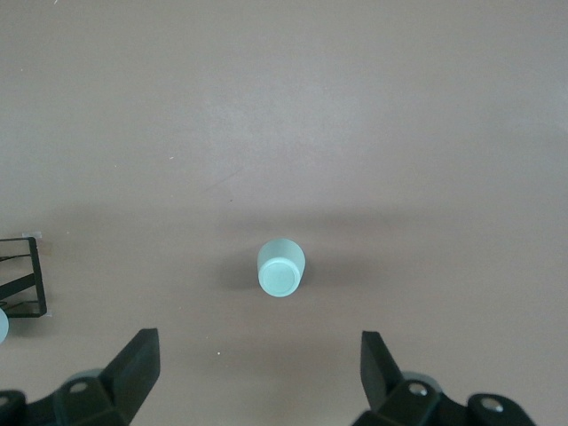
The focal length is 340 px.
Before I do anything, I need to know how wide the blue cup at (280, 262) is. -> 6.7 cm
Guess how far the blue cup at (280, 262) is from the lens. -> 46.0 cm.
